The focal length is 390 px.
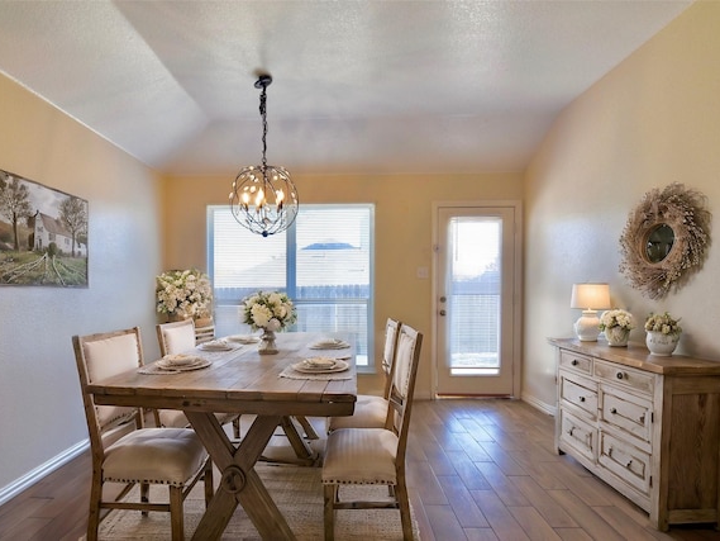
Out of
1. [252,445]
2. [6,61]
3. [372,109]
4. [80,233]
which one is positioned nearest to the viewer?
[252,445]

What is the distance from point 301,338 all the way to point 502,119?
8.94 ft

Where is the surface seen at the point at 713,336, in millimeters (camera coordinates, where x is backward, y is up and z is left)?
(-2175, -355, -1899)

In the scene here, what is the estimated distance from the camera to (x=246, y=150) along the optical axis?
4.02 m

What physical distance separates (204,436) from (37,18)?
7.65ft

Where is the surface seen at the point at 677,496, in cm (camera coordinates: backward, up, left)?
(-205, -115, -161)

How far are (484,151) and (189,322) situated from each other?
3.22 metres

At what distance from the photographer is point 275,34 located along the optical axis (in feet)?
8.09

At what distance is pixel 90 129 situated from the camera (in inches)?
115

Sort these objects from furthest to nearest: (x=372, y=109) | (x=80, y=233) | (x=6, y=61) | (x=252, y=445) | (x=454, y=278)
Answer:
(x=454, y=278) > (x=372, y=109) > (x=80, y=233) > (x=6, y=61) > (x=252, y=445)

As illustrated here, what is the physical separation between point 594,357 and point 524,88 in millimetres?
2133

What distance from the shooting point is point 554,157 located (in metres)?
3.72

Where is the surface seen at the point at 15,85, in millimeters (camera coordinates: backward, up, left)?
(-2241, 1086, 2025)

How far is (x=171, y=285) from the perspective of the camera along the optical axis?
363 cm

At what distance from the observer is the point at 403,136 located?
388 cm

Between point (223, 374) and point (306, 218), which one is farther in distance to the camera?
point (306, 218)

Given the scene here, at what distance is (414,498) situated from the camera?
2.28 m

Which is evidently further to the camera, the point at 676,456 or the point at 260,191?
the point at 260,191

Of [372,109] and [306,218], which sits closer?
[372,109]

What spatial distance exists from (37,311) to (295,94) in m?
2.41

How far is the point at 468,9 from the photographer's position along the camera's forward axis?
234cm

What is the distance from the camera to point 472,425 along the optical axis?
3.47m

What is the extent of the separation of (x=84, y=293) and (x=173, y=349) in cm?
98
